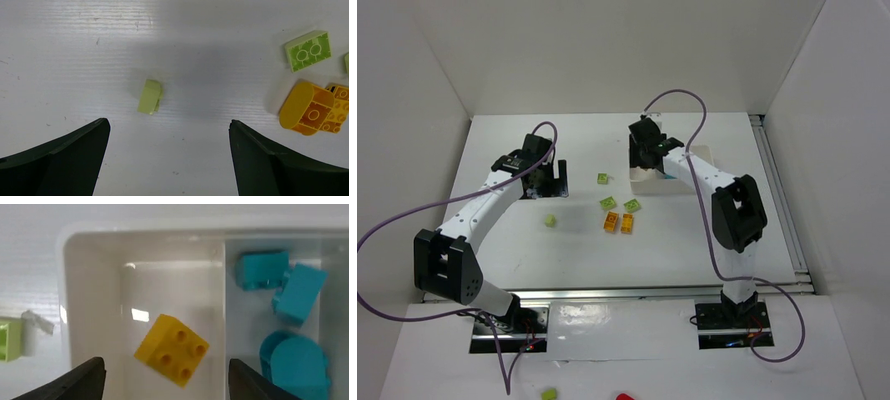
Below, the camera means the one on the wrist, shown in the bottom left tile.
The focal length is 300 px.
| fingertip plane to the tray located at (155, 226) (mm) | 53 |
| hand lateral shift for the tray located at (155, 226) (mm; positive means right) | -5 |
